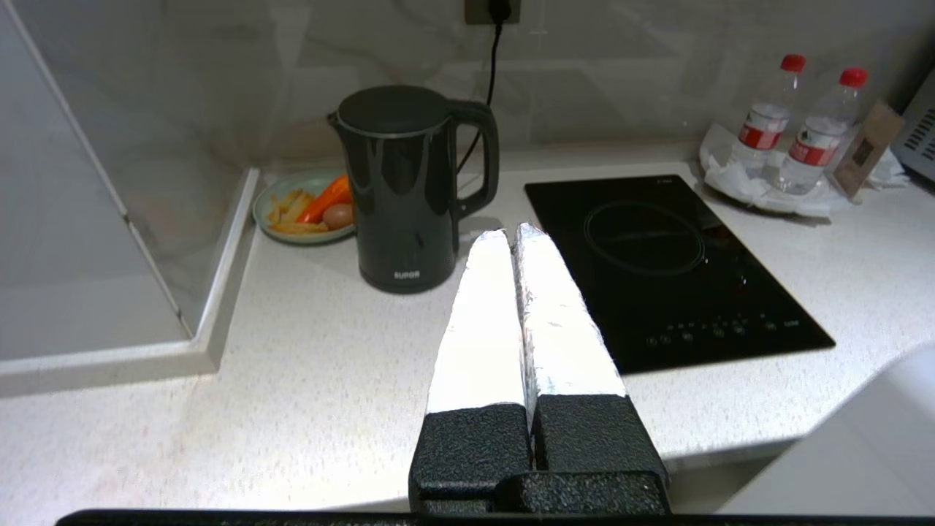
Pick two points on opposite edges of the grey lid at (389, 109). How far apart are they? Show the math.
True size: about 12.7 cm
Edge pixels: (338, 109), (448, 109)
Apparent size = 448 - 338 = 110 px
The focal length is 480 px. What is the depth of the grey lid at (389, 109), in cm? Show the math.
Depth = focal length * true size / apparent size = 480 * 12.7 / 110 = 55.4 cm
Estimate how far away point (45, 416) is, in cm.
50.4
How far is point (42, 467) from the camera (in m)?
0.462
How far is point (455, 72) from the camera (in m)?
0.790
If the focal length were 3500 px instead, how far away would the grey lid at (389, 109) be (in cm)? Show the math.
Depth = focal length * true size / apparent size = 3500 * 12.7 / 110 = 404.1 cm
